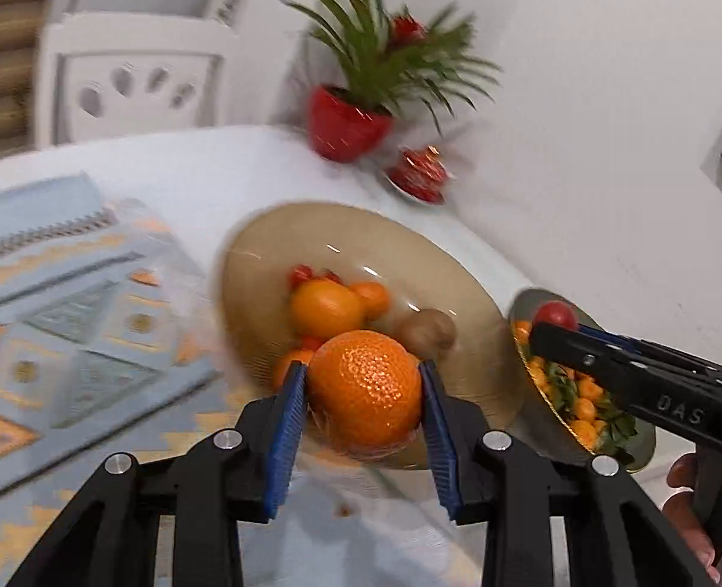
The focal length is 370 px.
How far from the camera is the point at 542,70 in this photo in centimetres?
50.5

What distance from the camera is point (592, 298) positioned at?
0.591 metres

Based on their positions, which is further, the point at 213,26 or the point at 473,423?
the point at 213,26

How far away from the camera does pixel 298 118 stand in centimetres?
68.8

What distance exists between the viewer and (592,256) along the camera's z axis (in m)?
0.569

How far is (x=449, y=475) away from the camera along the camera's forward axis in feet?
0.241

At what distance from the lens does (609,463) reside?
0.209 ft

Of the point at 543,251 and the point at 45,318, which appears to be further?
the point at 543,251

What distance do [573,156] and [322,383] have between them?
62.6 centimetres

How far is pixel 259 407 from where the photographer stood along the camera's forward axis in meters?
0.095

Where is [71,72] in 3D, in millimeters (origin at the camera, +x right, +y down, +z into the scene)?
(-427, -319, 345)

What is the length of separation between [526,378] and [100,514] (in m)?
0.329

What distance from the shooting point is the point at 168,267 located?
285 mm

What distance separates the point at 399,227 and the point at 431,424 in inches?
12.61

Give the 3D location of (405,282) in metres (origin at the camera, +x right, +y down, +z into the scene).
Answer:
(0.048, -0.012, 0.399)

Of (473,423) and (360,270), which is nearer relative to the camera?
(473,423)

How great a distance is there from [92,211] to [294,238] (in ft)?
0.697

